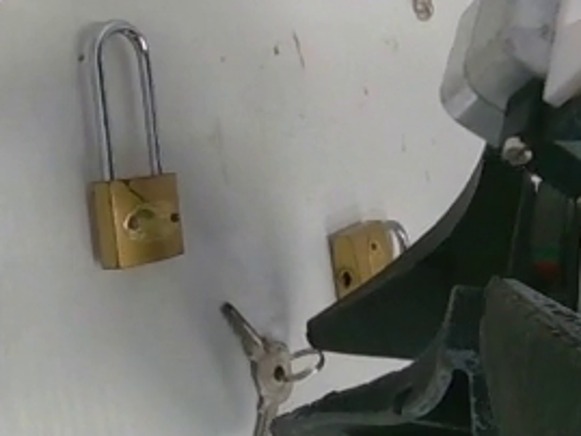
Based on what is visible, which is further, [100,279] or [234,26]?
[234,26]

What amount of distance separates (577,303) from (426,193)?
0.802 ft

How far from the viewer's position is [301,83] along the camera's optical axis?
345 mm

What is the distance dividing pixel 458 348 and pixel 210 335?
0.374 feet

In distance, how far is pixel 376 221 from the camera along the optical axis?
0.381 m

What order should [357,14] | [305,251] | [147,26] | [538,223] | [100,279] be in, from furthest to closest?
[357,14]
[305,251]
[147,26]
[100,279]
[538,223]

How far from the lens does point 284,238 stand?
330 millimetres

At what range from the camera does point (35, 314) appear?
22.7 centimetres

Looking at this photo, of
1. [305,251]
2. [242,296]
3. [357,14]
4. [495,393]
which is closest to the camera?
[495,393]

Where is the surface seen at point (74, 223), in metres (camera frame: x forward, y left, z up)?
(0.240, 0.062, -0.002)

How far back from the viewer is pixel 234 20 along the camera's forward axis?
1.012 ft

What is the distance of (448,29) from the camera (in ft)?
1.555

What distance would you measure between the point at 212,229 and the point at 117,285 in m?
0.050

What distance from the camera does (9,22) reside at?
22.3cm

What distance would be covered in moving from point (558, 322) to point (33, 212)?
15.2 cm

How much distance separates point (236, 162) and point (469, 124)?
0.143 m

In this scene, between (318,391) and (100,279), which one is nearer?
(100,279)

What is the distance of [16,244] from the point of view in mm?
223

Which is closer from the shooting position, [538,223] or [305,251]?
[538,223]

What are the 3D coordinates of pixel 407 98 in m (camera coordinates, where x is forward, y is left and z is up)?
(0.426, -0.057, 0.060)

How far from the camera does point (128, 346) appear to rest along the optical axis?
0.842 feet

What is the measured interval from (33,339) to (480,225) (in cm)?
13.2

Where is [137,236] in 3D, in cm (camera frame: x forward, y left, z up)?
(24.6, 4.5, -0.5)
